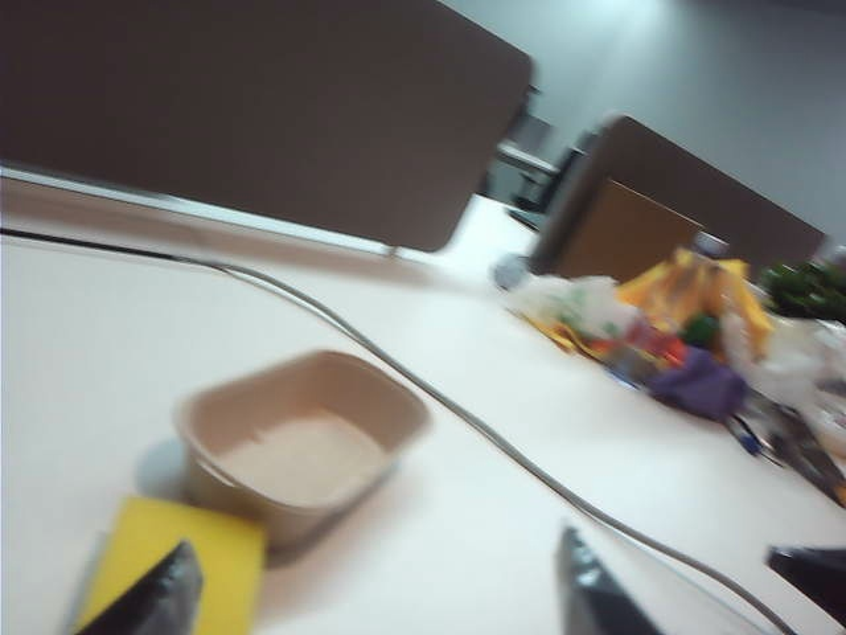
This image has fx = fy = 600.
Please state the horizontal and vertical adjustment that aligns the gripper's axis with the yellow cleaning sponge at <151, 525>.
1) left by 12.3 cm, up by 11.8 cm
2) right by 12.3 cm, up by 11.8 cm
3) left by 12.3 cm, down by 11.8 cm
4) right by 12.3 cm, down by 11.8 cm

3

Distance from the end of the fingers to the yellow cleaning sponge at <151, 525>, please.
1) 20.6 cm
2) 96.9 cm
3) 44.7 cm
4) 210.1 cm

1

